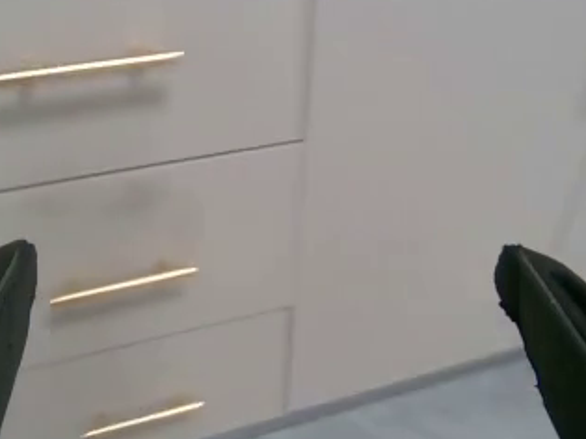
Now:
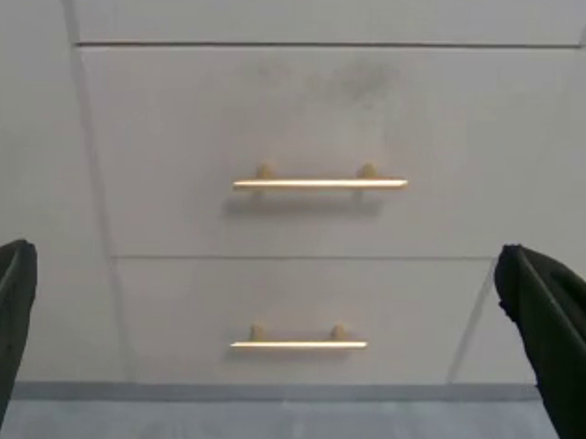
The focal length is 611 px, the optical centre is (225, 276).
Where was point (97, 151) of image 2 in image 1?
out of view
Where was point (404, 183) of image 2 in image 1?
[195, 269]
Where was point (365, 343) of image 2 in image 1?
[202, 402]
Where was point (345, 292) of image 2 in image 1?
[173, 364]
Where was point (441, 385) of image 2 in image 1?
[279, 416]
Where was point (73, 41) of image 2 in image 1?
out of view
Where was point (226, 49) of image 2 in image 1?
[14, 196]
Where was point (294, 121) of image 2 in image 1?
[90, 239]
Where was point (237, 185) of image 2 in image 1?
[53, 302]
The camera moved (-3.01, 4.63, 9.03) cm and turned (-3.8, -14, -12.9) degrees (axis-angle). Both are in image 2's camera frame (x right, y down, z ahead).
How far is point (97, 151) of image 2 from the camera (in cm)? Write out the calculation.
In image 1: out of view, so can't triangulate
Estimated depth ≈ 55.2 cm
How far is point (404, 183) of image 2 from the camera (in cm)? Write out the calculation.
In image 1: (195, 269)
Lens distortion: small
Corrected for the turn = (195, 269) rotated by (3.8, 14, 12.9) degrees = (352, 238)
Parallax in y = 238 - 183 = 55 px
Pixels from centre = 238 - 276 = -38 px
Depth = (focal length · move down - pixels from centre · move ahead) / parallax = (611 · 4.63 - (-38) · 9.03) / 55 = (2828.93 - (-343.14)) / 55 = 3172.07 / 55 = 57.7 cm
